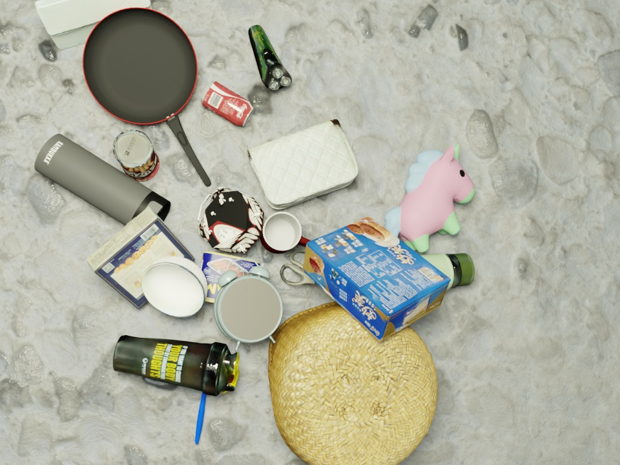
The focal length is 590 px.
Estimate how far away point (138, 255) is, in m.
1.050
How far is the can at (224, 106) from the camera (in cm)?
115.7
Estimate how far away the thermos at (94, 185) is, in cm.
110.1
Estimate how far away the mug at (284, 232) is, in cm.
113.1
